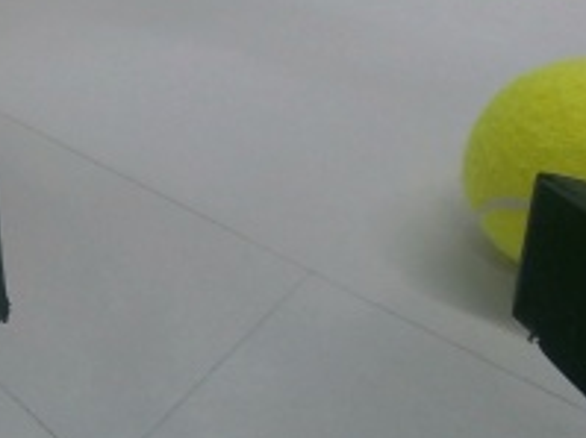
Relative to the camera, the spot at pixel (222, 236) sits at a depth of 22.9 cm.
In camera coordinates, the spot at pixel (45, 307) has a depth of 20.2 cm.
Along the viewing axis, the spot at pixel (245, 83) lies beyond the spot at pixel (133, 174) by 5.7 cm.
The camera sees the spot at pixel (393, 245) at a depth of 22.8 cm.
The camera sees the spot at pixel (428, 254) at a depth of 22.5 cm.
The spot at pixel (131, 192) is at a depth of 24.8 cm.
